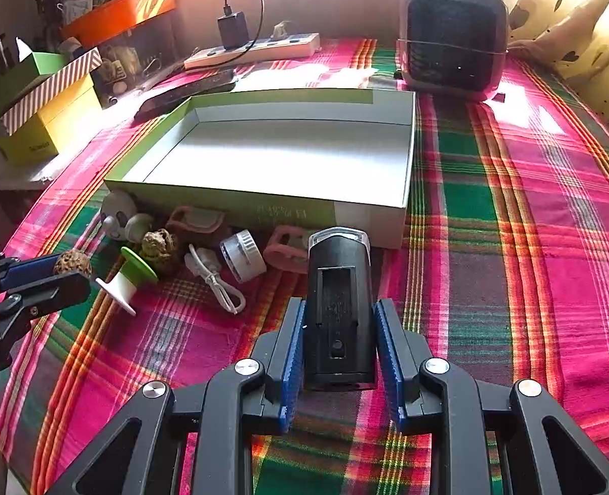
Relative to the camera, the point at column 425, row 152 is deeper than the point at column 142, row 352 by 0.07 metres.
Depth-wise, of the point at column 200, row 240 and the point at column 266, row 385, the nearer is the point at column 266, row 385.
The range from the camera to the point at column 331, row 125 is 0.27 metres.
Comparing how far the point at column 575, row 337 and the point at column 500, row 411 are from the camera, the farther is the point at column 575, row 337.
